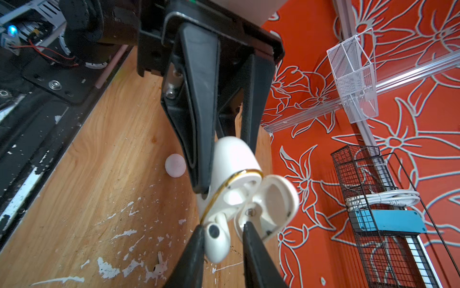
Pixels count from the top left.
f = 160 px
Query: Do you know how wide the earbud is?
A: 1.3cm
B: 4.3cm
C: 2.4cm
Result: A
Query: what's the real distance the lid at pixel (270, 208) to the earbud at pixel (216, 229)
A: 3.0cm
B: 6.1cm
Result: A
